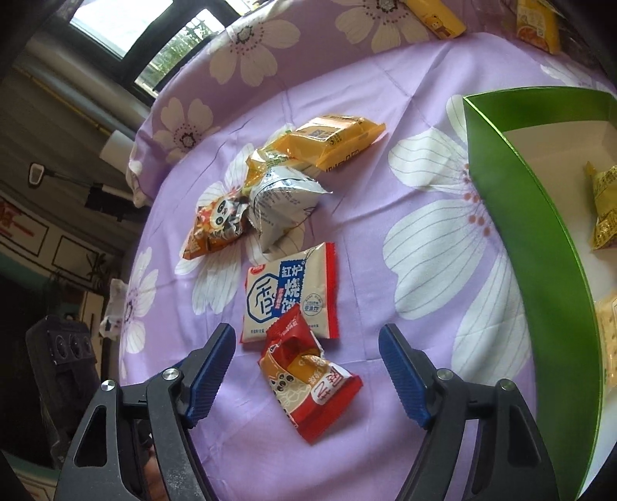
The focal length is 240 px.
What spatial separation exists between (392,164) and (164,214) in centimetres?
43.1

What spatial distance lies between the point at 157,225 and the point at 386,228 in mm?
440

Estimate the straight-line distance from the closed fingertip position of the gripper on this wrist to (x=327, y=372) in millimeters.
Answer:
31

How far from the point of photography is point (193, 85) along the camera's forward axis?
404 mm

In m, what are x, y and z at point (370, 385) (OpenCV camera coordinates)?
(0.039, 0.075, 0.130)

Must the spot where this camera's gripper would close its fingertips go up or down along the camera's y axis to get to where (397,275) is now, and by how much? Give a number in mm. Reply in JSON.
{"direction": "up", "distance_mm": 29}

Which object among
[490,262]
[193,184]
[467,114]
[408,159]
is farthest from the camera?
[193,184]

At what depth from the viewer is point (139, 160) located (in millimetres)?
515

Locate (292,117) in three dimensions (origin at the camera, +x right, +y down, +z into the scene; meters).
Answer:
(-0.021, -0.216, 0.305)

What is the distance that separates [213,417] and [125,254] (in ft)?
7.854

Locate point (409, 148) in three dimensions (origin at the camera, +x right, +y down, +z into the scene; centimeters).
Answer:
(9.1, -10.2, 18.0)

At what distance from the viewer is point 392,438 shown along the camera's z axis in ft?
0.348

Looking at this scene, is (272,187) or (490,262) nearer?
(490,262)

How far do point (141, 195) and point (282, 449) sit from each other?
711 millimetres

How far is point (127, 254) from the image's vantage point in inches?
70.30

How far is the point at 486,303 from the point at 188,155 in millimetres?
617

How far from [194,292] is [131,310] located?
22.6cm

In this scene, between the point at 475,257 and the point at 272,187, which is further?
the point at 272,187

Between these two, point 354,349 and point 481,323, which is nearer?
point 481,323

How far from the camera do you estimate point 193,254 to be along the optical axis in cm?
26.2

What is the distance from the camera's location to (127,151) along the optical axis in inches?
31.10

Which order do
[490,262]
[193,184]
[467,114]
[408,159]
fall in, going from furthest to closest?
[193,184] > [408,159] > [490,262] > [467,114]

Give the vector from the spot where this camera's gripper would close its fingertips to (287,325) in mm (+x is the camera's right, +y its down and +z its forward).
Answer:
(-14, 5, 26)

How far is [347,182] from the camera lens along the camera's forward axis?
8.10 inches

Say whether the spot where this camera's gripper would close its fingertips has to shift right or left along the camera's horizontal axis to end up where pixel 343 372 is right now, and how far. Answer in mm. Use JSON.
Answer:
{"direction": "right", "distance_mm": 20}

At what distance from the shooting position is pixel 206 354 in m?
0.085

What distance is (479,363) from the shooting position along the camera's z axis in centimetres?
9.8
